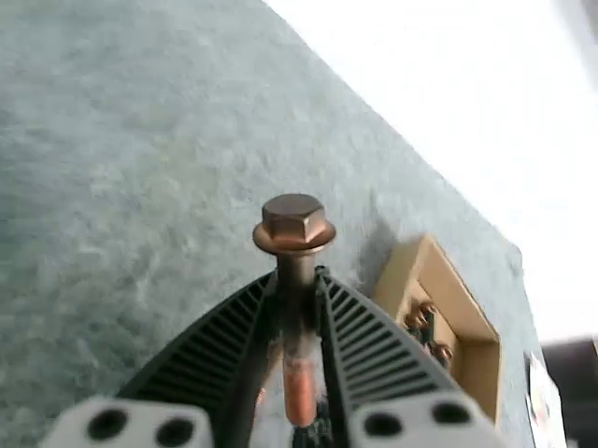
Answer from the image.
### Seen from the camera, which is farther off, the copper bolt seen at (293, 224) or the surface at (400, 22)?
the surface at (400, 22)

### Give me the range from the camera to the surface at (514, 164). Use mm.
589 millimeters

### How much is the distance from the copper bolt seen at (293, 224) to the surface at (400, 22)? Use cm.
39.5 centimeters

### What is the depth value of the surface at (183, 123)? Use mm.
297 millimeters

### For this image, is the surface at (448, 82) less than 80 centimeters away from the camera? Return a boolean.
true

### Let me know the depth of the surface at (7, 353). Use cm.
17.4 centimeters

